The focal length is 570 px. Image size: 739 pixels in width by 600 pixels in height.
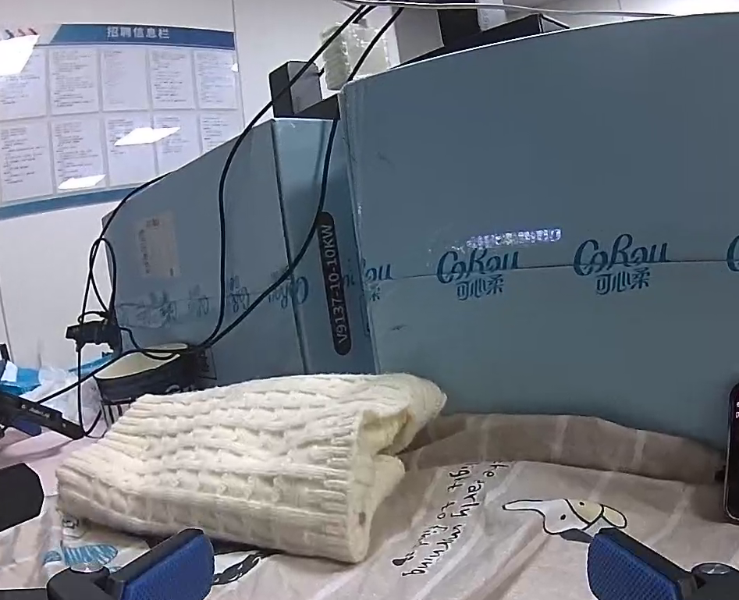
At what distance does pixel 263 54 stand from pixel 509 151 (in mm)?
2729

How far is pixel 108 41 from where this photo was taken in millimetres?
2139

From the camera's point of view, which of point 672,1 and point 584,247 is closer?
point 584,247

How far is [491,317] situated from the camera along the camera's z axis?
351 mm

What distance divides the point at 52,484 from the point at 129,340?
0.314 metres

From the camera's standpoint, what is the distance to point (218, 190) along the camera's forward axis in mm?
528

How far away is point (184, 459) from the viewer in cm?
32.9

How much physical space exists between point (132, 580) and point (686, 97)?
322mm

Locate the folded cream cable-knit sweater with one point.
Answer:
(245, 468)

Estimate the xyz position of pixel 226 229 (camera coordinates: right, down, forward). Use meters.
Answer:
(-0.131, -0.067, 0.525)

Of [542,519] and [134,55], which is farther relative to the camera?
[134,55]

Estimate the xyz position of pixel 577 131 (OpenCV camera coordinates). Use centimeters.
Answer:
(11.5, -9.9, 30.7)

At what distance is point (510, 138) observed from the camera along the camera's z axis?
13.00 inches

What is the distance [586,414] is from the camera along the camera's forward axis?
0.323m

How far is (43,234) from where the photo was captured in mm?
1952

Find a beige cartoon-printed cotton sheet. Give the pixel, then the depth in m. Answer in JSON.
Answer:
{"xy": [495, 577], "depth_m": 0.228}

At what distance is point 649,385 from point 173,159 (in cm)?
238.5

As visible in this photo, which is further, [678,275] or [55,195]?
[55,195]

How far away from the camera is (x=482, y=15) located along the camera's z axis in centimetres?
39.4
